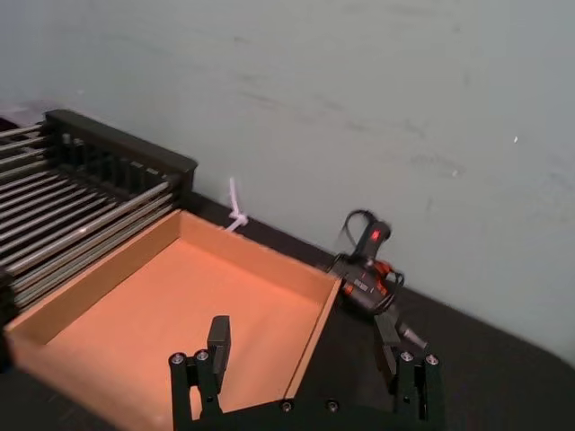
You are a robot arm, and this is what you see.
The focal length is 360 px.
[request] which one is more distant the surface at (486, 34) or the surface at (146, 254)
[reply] That's the surface at (146, 254).
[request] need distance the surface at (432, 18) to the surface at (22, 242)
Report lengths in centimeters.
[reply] 44.7 centimetres
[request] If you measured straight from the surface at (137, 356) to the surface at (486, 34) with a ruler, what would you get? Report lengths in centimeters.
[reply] The distance is about 40.9 centimetres.
